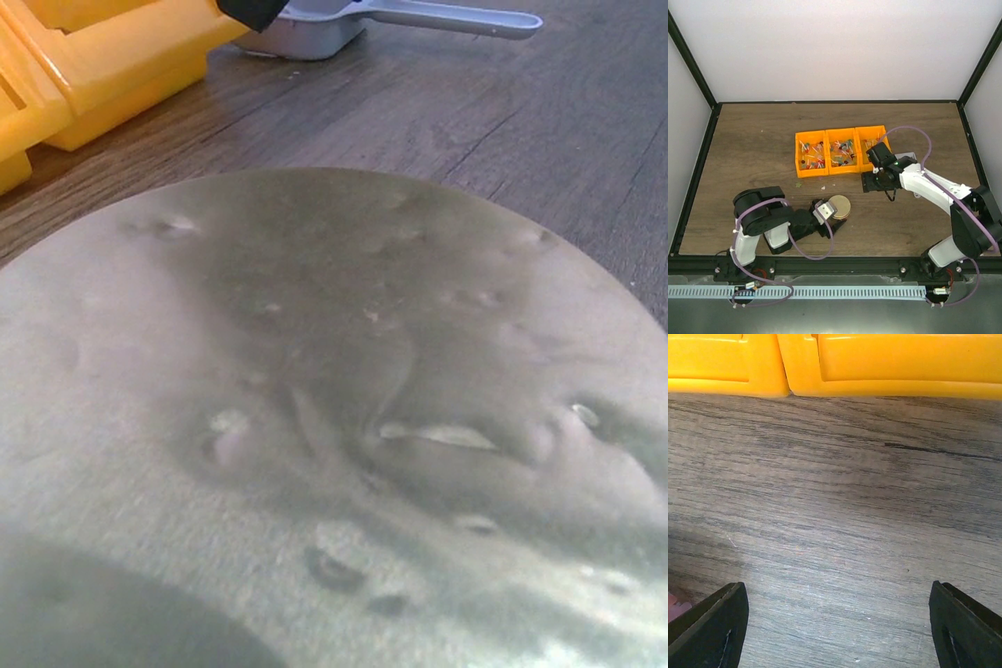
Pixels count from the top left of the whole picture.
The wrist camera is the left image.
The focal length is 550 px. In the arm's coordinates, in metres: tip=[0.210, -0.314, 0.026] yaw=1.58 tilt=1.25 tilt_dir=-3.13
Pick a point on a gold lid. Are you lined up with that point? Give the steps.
Gold lid: at (295, 431)
Spot straight below the gripper: (304, 537)
Gap right in the image ≈ -0.001 m
Gap up in the image ≈ -0.015 m (measured parallel to the ground, though from here the point appears above the landing spot)
Image right, in the arm's axes = (cos(yaw), sin(yaw)) = (cos(1.58), sin(1.58)) = (-0.009, 1.000)
Image up, in the arm's axes = (-sin(yaw), cos(yaw)) = (-1.000, -0.009)
Move = gap right × image right + gap up × image up = -0.001 × (-0.009, 1.000) + (-0.015) × (-1.000, -0.009) = (0.015, -0.001) m
Goal = tip + move = (0.210, -0.314) + (0.015, -0.001) = (0.225, -0.315) m
Length of the move = √(0.015² + (-0.001)²) = 0.015 m
Lined up (within 0.02 m)? 0.015 < 0.02, so yes
